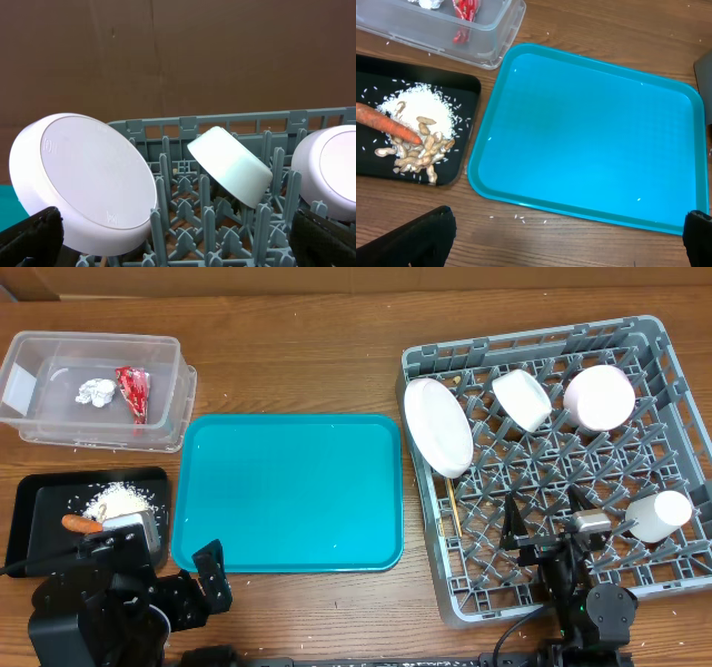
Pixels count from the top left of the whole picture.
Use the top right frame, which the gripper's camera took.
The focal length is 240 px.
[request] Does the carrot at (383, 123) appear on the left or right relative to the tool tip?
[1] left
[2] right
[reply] [1] left
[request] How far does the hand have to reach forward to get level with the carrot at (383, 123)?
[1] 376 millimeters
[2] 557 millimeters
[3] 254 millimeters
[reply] [3] 254 millimeters
